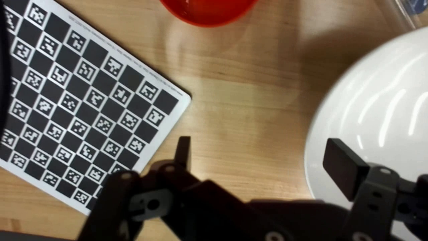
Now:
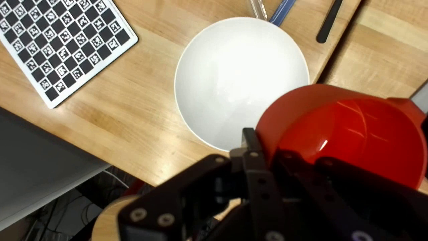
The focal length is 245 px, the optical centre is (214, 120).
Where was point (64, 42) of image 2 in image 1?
[81, 136]
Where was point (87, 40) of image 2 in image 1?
[114, 123]
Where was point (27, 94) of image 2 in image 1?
[63, 213]
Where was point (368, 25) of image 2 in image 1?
out of view
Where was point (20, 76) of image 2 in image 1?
[40, 194]
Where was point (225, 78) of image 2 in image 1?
[354, 114]
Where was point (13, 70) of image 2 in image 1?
[28, 190]
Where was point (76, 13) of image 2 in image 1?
[81, 89]
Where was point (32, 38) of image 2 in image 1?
[34, 144]
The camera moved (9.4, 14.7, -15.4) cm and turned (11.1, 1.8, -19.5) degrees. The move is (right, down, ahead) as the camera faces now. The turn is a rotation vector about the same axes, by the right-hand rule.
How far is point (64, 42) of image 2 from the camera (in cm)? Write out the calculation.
Same point in image 1: (81, 136)
Lens distortion: small
Without the rotation = (81, 136) rotated by (-11.1, -1.8, 19.5) degrees = (63, 136)
Disparity in y = 136 - 42 = 94 px
Pixels from centre = 136 - 120 = 16 px
Depth = (focal length * move down - pixels from centre * move ahead) / disparity = (245 * 14.7 - 16 * (-15.4)) / 94 = (3601.5 - (-246.4)) / 94 = 3847.9 / 94 = 40.9 cm
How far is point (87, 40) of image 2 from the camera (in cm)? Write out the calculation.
Same point in image 1: (114, 123)
Lens distortion: small
Without the rotation = (114, 123) rotated by (-11.1, -1.8, 19.5) degrees = (101, 135)
Disparity in y = 135 - 40 = 95 px
Pixels from centre = 135 - 120 = 15 px
Depth = (focal length * move down - pixels from centre * move ahead) / disparity = (245 * 14.7 - 15 * (-15.4)) / 95 = (3601.5 - (-231)) / 95 = 3832.5 / 95 = 40.3 cm
